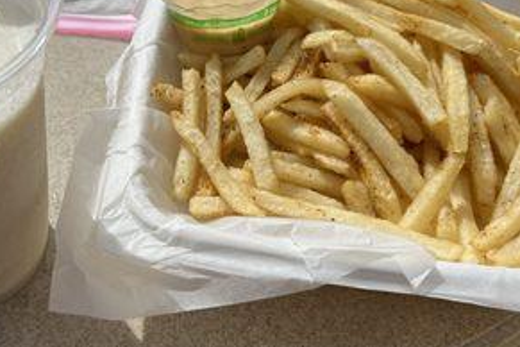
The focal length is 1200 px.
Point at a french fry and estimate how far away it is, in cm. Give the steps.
Location: (354, 220)
Endpoints: (254, 195), (461, 251)
Apparent size = √((461 - 254)² + (251 - 195)²) = 214 px
Physical size ≈ 8.9 cm
Distance = focal length · physical size / apparent size = 1200 · 8.9 / 214 = 49.9 cm
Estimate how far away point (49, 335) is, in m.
0.495
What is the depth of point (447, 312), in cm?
49.9
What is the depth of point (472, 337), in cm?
49.1
